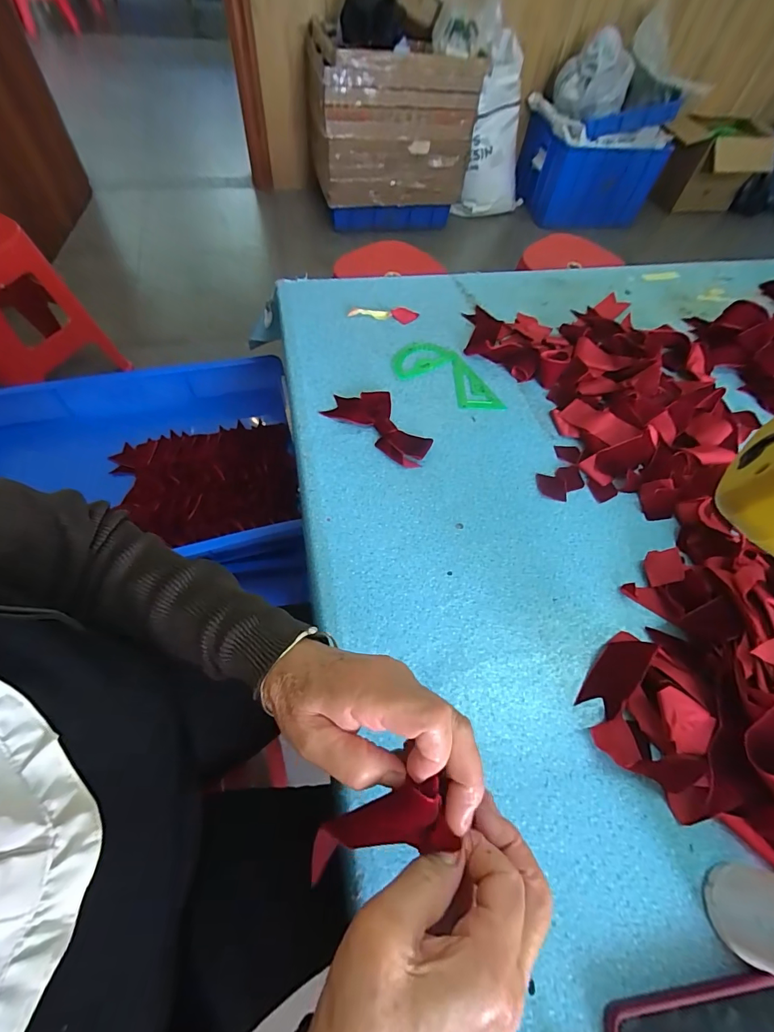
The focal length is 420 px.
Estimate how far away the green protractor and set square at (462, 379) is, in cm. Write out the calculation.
Opposite edges: (394, 354), (504, 407)
Physical size ≈ 17.2 cm
Size in the image = √((504 − 394)² + (407 − 354)²) = 122 px
Distance from the camera = focal length × physical size / size in the image = 420 × 17.2 / 122 = 59.2 cm
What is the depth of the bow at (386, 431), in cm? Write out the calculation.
Opposite edges: (334, 397), (425, 456)
Physical size ≈ 13.9 cm
Size in the image = √((425 − 334)² + (456 − 397)²) = 108 px
Distance from the camera = focal length × physical size / size in the image = 420 × 13.9 / 108 = 54.1 cm
